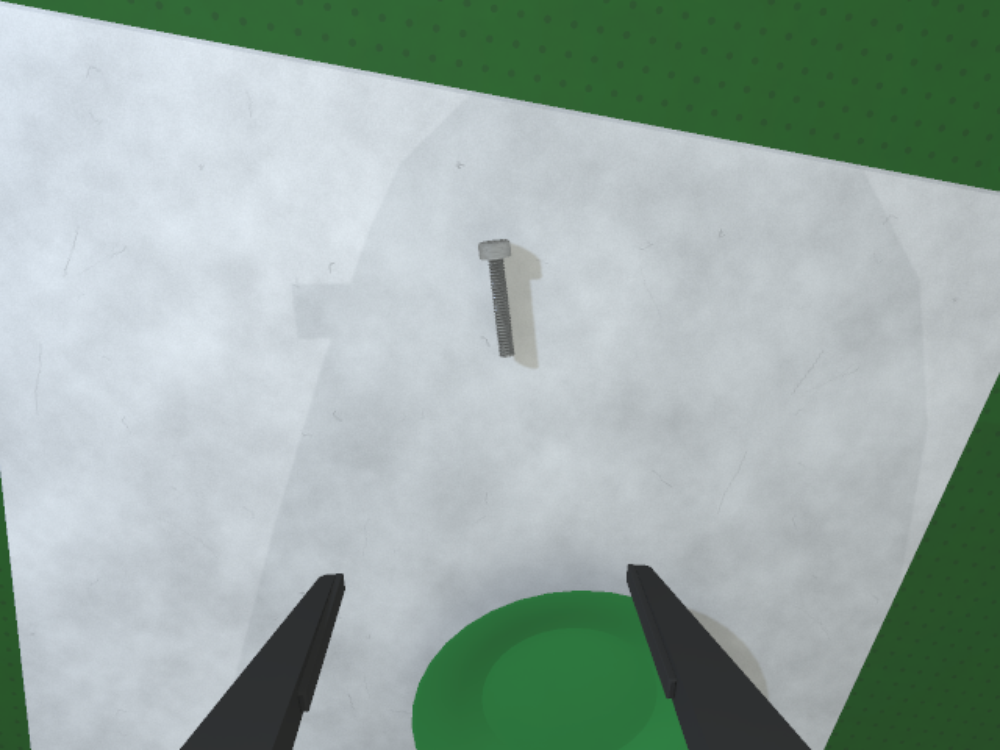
Is the gripper pointing at the bolt tightly enough, meaning within 13 millimeters?
A: Yes
B: No
Answer: B
Are the gripper fingertips closer than 600 millimeters to the plate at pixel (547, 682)?
A: Yes
B: No
Answer: A
Does pixel (219, 666) lie on the left-hand or right-hand side of the gripper?
A: left
B: right
Answer: A
How much further along its pointing direction must the tool tip go to reach the level of the bolt?
A: 81 millimeters
B: 174 millimeters
C: 374 millimeters
Answer: B
To point the jaws dead-on at pixel (100, 111), how much should they move horizontally and vertically in the gripper's frame?
A: right 169 millimeters, down 100 millimeters
B: left 169 millimeters, down 100 millimeters
C: right 169 millimeters, up 100 millimeters
D: left 169 millimeters, up 100 millimeters
Answer: D
Which way should the end effector shift to line up with pixel (753, 288), left or right?
A: right
B: left
Answer: A
How far does the hand have to reach forward to get level with pixel (219, 666)?
A: 82 millimeters
B: 179 millimeters
C: 17 millimeters
D: 38 millimeters
Answer: B
